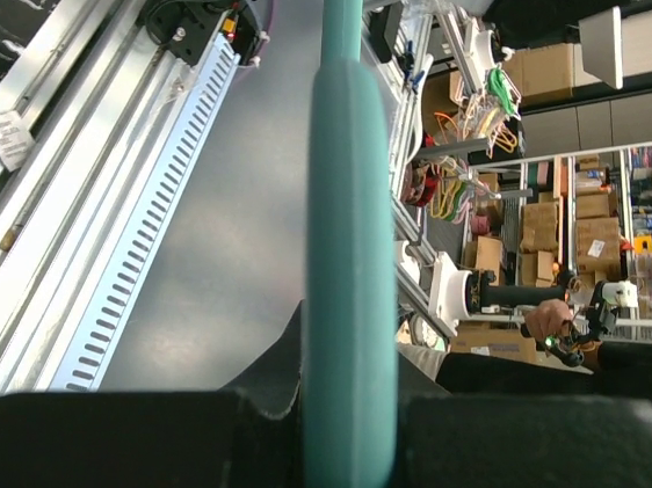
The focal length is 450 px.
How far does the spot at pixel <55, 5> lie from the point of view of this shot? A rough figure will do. Approximately 37 cm
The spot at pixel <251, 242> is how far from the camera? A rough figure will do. Approximately 55 cm
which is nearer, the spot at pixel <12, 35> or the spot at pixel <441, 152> The spot at pixel <12, 35>
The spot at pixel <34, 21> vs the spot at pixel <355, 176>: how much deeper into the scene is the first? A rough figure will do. Approximately 30 cm
